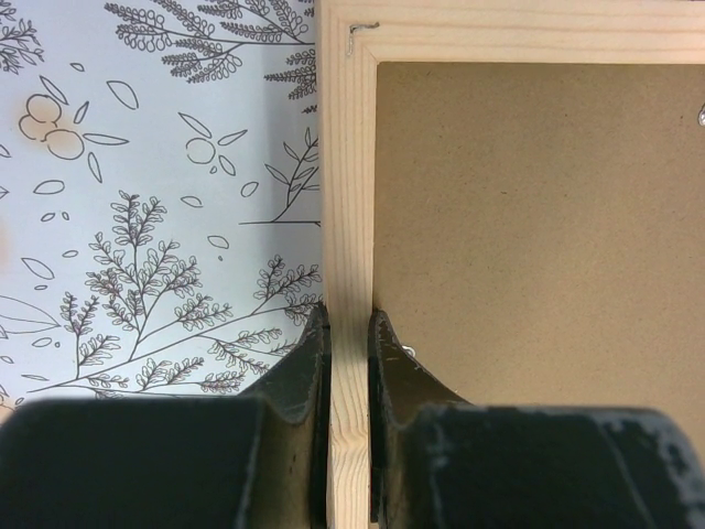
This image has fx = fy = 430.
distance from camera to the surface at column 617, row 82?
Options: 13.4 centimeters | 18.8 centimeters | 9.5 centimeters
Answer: 13.4 centimeters
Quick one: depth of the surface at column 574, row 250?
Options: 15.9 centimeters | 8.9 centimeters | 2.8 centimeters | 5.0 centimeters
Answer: 15.9 centimeters
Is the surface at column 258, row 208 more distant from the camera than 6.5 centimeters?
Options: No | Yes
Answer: Yes
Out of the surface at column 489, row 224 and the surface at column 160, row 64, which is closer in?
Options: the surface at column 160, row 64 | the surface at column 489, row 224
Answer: the surface at column 160, row 64
